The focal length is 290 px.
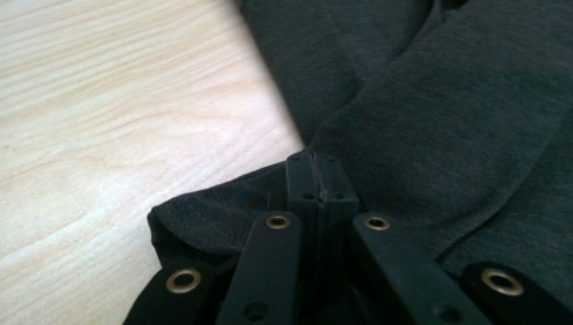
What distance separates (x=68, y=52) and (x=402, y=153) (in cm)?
16.5

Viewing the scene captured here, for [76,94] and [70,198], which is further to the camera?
[76,94]

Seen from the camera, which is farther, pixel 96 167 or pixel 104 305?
pixel 96 167

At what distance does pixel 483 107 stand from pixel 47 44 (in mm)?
208

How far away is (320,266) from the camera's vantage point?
0.084 m

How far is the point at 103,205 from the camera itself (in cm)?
11.1

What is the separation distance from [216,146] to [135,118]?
0.128 ft

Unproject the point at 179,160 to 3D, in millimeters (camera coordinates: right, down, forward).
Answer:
(-45, -1, 122)

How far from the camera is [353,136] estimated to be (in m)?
0.121

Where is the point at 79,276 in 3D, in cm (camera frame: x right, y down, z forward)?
(-7.0, 3.9, 9.9)

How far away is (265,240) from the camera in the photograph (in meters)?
0.067

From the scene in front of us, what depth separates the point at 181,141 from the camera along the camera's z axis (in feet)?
0.414

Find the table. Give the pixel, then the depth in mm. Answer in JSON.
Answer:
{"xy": [102, 122], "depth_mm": 127}

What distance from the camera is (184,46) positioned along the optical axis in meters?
0.152

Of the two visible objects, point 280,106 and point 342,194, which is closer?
point 342,194

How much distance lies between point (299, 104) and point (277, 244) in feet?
0.288

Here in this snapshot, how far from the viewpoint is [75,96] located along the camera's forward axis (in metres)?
0.133

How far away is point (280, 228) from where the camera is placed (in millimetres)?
71
